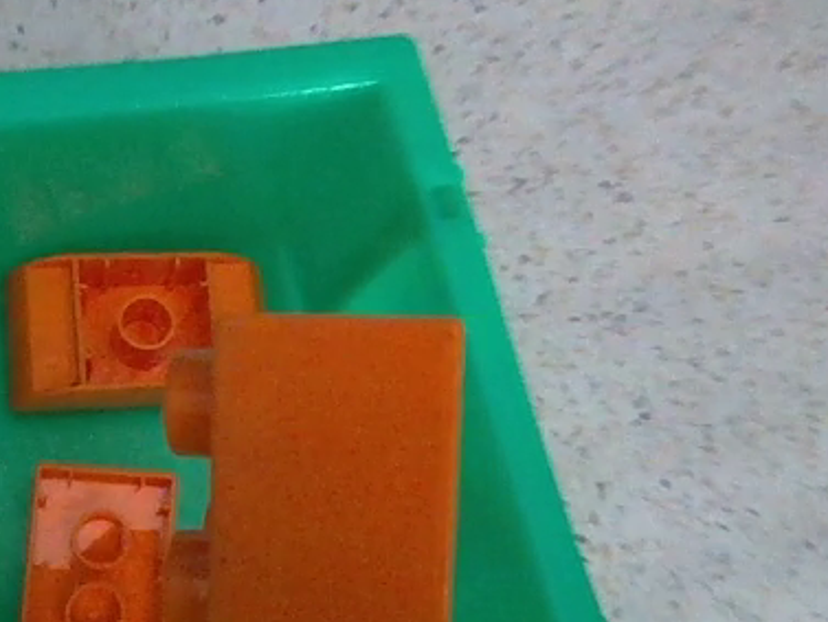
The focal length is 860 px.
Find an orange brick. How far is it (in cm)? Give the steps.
Position in the image: (97, 324)
Endpoints: (134, 256), (136, 404)
Apparent size = √((136 − 134)² + (404 − 256)²) = 148 px
Actual size ≈ 3.4 cm
Distance from the camera = focal length × actual size / apparent size = 860 × 3.4 / 148 = 19.8 cm
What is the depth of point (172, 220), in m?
0.192
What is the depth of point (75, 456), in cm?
20.3
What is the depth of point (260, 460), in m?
0.062
